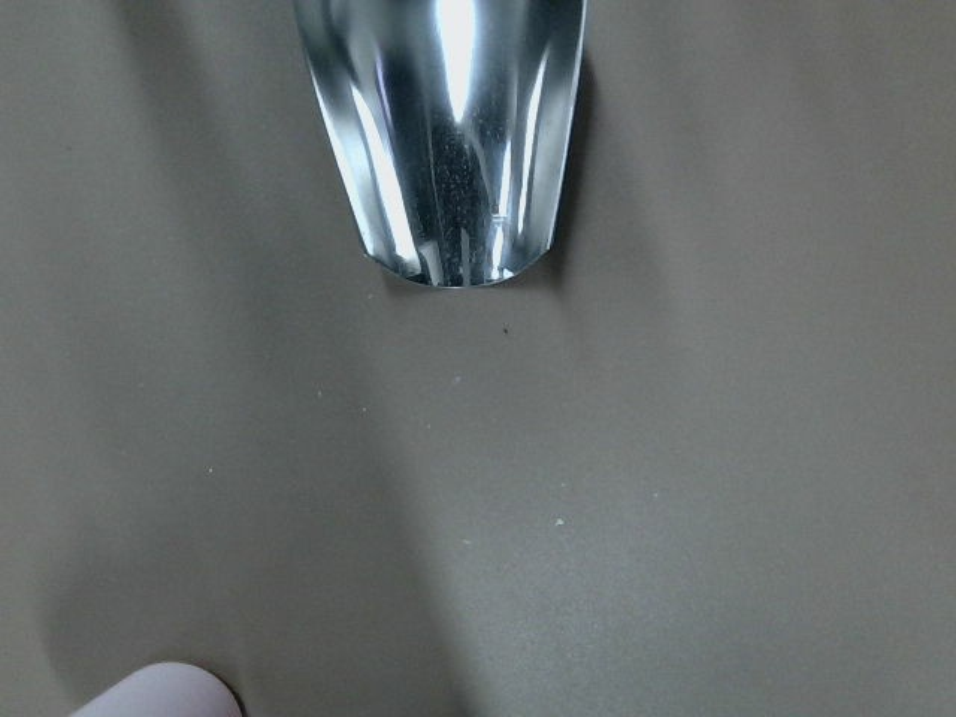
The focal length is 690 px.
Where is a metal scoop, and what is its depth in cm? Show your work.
Position in the image: (445, 96)
Opposite edges: (332, 143), (566, 143)
Apparent size = 566 - 332 = 234 px
Real size ≈ 8.3 cm
Distance from the camera = focal length · real size / apparent size = 690 · 8.3 / 234 = 24.5 cm
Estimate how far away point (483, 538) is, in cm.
28.0
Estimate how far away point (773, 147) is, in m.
0.267
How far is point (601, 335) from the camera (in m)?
0.274
